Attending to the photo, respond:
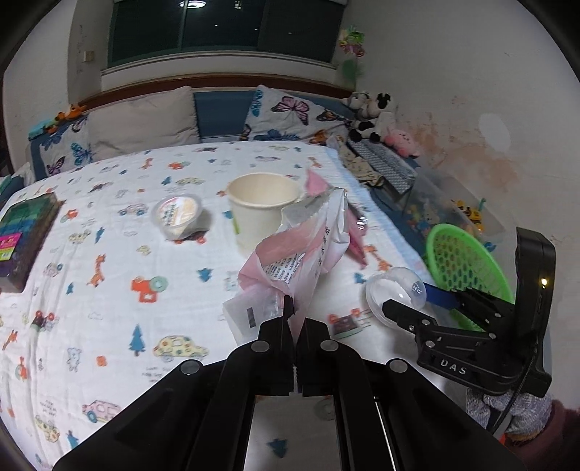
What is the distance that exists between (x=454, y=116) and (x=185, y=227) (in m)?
1.244

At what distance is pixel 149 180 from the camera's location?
0.342 m

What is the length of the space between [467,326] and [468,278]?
0.258m

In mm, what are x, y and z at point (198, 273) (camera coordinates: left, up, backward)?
(100, -30, -232)

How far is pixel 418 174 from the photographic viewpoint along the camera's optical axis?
774mm

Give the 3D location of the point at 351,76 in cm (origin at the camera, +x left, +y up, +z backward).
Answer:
(-49.1, 135.5, -134.9)

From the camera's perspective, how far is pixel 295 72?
1.494 metres

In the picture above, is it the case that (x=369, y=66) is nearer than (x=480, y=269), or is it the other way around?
(x=480, y=269)

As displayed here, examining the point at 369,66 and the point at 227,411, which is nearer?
the point at 227,411

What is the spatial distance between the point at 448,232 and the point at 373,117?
106.0cm

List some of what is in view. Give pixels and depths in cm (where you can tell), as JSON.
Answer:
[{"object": "dark box", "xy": [21, 238]}, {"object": "small sealed pudding cup", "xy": [177, 215], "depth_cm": 25.7}, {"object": "white cartoon-print sheet", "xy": [108, 290], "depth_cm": 19.0}, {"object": "white paper cup", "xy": [262, 207], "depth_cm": 19.6}]

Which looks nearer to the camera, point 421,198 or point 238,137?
point 421,198

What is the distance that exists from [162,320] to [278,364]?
16.7 cm

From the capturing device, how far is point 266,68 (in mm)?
1403

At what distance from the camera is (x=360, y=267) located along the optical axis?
0.276 m

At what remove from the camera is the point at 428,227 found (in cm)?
78.1

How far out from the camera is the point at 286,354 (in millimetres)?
78

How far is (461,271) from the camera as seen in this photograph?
16.29 inches
